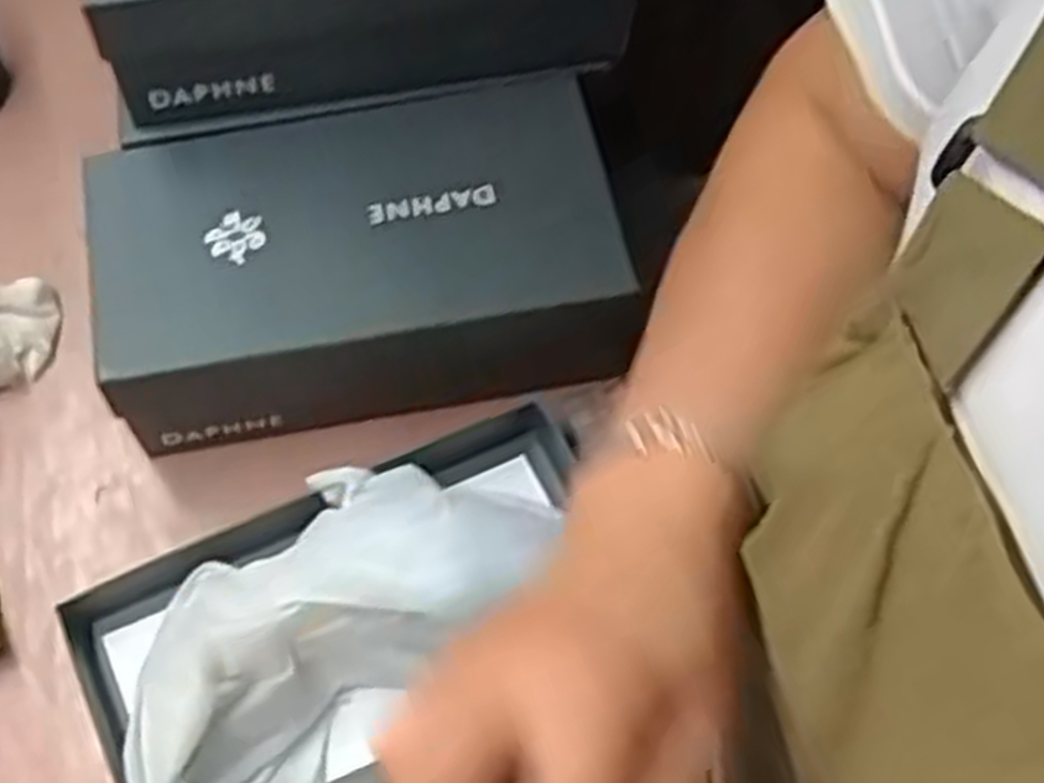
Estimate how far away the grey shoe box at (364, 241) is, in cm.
67.0
